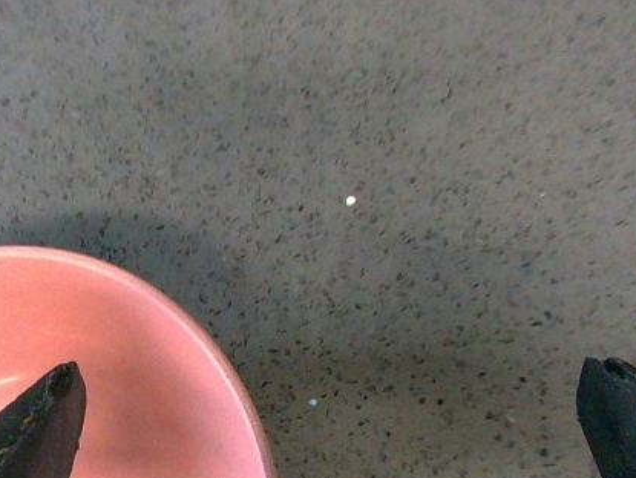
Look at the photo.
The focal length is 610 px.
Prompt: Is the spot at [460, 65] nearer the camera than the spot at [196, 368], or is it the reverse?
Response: the spot at [196, 368]

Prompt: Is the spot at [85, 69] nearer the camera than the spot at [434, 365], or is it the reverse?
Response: the spot at [434, 365]

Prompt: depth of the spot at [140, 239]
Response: about 21.0cm

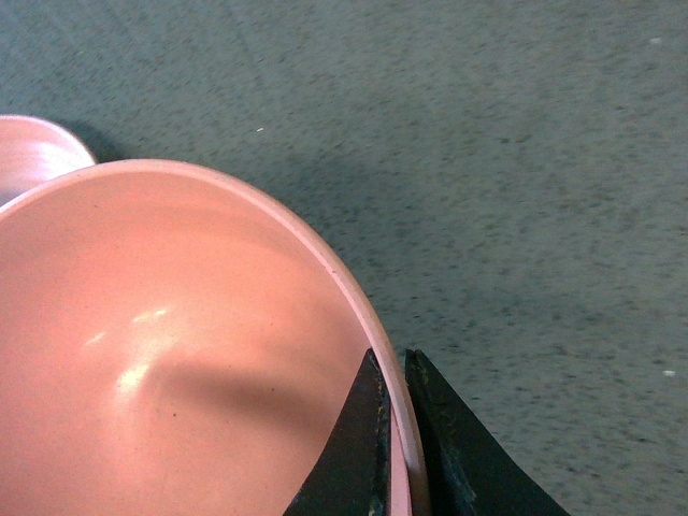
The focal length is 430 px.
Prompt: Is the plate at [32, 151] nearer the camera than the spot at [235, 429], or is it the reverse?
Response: the spot at [235, 429]

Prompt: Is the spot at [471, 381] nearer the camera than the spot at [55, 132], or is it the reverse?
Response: the spot at [471, 381]

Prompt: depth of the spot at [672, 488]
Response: about 16.9cm

